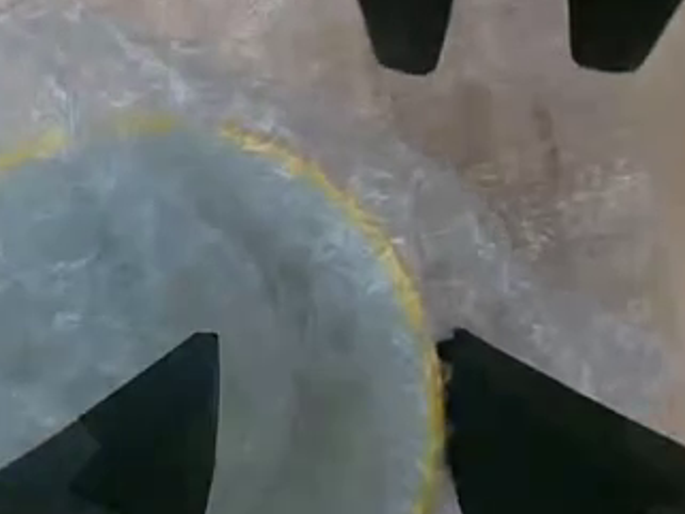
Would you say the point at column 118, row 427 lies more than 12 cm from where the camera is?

No.

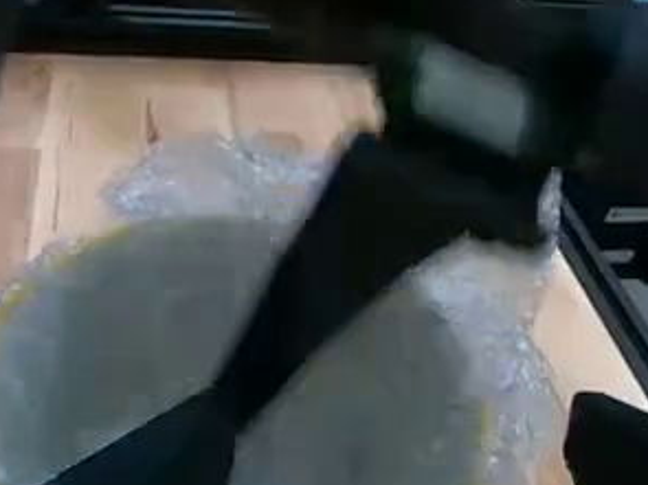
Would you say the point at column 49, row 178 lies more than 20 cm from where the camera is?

Yes.

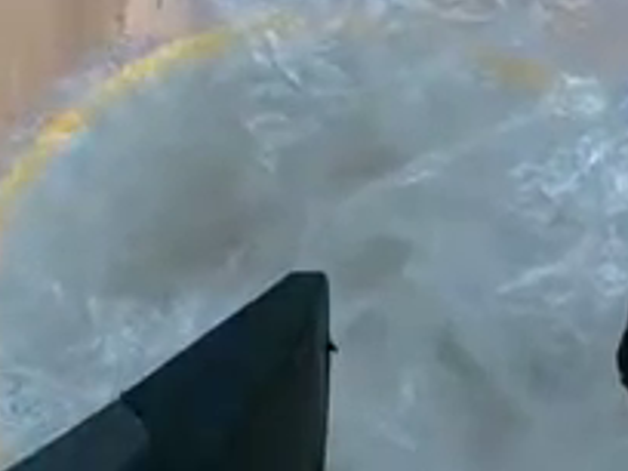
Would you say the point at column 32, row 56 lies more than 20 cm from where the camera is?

Yes.

